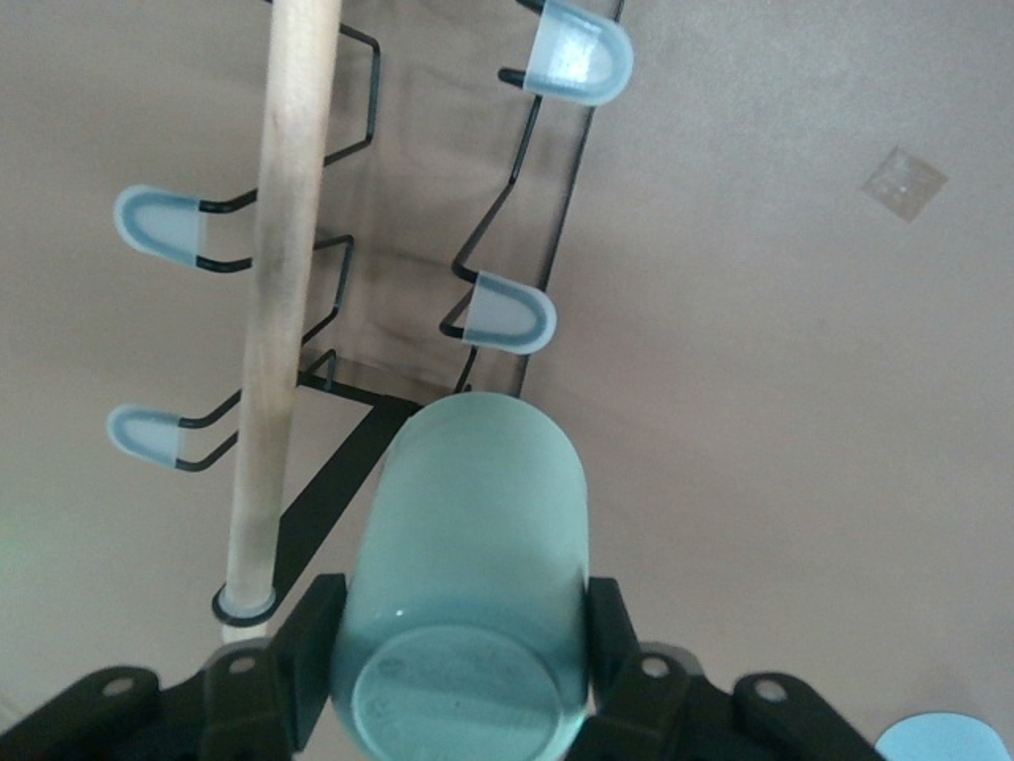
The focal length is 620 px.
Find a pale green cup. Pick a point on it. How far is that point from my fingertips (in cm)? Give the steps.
Where the fingertips would meet: at (470, 606), depth ≈ 16.4 cm
Pale green cup: at (460, 661), depth ≈ 12.5 cm
Ahead = object depth - fingertip depth = 12.5 - 16.4 = -3.9 cm
Right of the fingertips ≈ 0.0 cm
Down from the fingertips ≈ -0.3 cm
Straight-line distance = √(ahead² + right² + down²) = √((-3.9)² + 0.0² + (-0.3)²) = 3.9 cm
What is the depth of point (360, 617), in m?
0.129
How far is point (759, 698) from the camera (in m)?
0.102
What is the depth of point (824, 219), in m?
0.289
